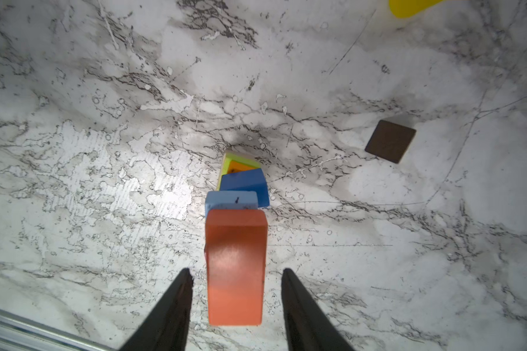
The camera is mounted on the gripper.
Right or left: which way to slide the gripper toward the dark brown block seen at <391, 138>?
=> The dark brown block seen at <391, 138> lies to the gripper's right.
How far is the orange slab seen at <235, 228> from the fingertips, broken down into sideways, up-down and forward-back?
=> For the tool tip to get to the orange slab seen at <235, 228>, move it 0.0 inches to the left, 0.9 inches up and 0.3 inches forward.
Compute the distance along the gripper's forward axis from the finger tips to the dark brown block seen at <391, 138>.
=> Depth-wise, along the approach, the dark brown block seen at <391, 138> lies in front of the fingers by 4.1 inches.
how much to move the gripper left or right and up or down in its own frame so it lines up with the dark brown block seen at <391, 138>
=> The alignment correction needed for the dark brown block seen at <391, 138> in the gripper's frame is 5.5 inches to the right and 1.3 inches up.
